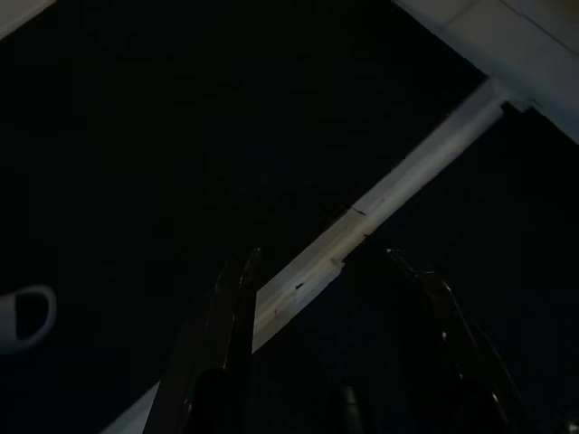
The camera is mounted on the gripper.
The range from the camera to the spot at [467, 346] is 7 cm.
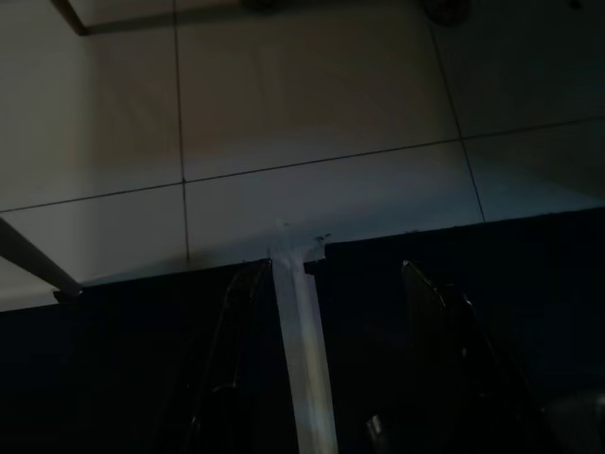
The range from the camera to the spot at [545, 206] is 61 cm.
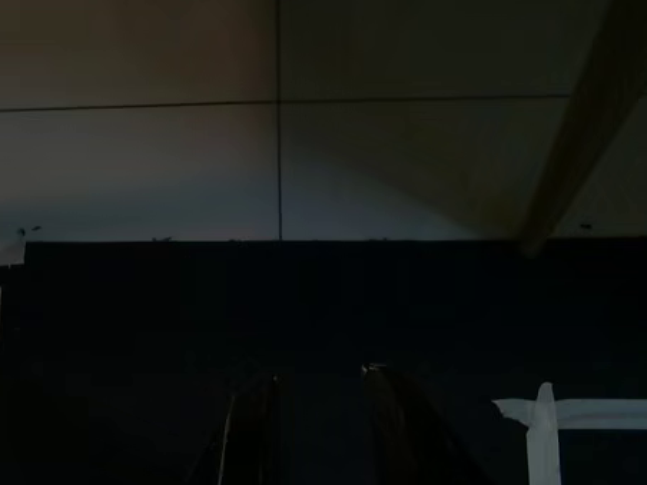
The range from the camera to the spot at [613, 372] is 54 cm.
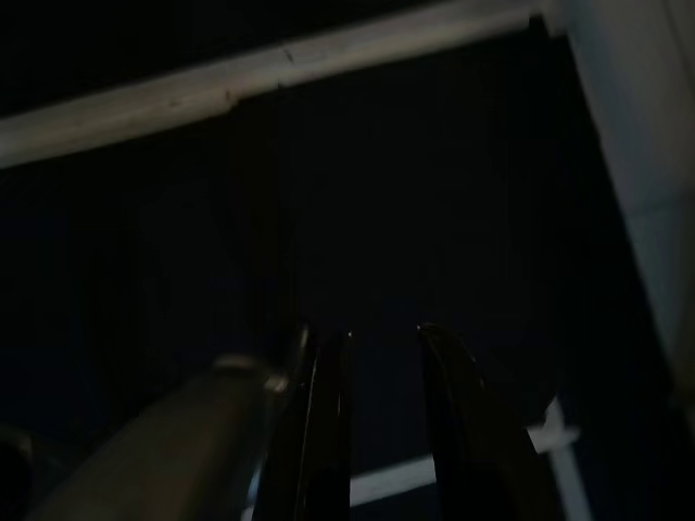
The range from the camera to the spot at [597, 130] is 52 cm.
